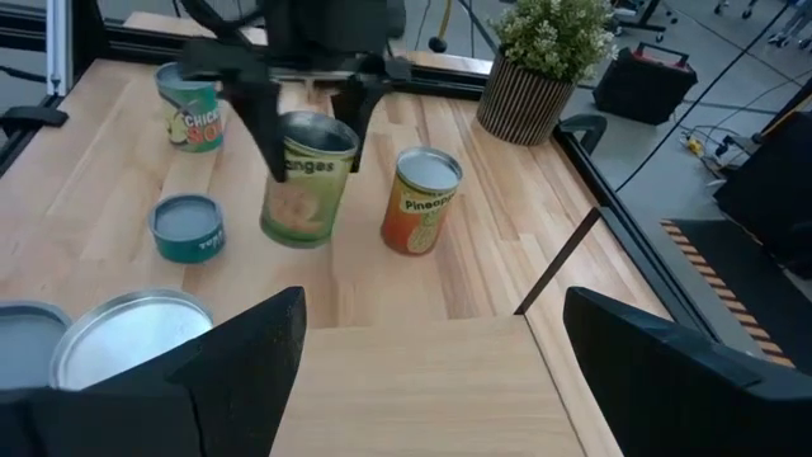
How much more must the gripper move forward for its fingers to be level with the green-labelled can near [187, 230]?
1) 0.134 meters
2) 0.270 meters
2
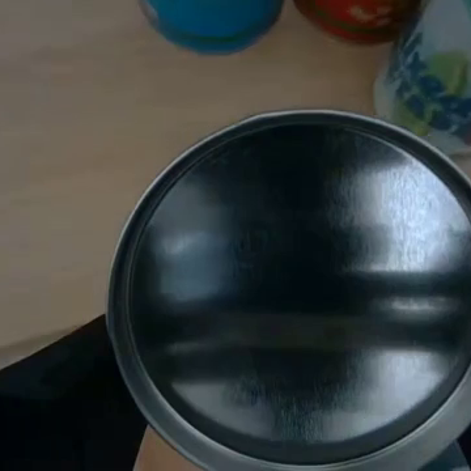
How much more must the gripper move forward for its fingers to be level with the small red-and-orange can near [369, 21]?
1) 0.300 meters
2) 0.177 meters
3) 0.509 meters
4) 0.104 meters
4
